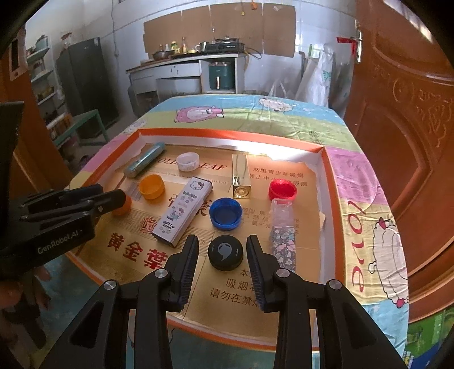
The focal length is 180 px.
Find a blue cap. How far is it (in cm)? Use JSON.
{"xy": [226, 212], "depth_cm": 16.4}
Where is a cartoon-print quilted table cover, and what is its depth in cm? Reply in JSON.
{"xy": [278, 119], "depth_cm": 33.2}
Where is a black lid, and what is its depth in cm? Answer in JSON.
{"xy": [224, 249], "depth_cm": 13.8}
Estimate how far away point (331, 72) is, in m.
0.888
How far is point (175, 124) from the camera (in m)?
0.340
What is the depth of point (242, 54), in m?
1.202
